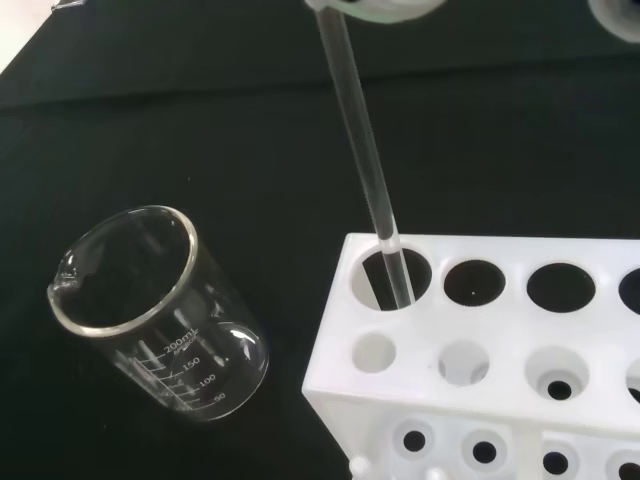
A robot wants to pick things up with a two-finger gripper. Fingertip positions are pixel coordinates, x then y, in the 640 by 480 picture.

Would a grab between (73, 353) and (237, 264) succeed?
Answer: Yes

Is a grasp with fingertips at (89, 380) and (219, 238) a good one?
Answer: Yes

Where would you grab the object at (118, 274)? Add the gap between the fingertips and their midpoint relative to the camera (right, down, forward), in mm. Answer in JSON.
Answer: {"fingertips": [[74, 369], [229, 240]], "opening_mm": 90, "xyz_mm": [-78, 29, 286]}

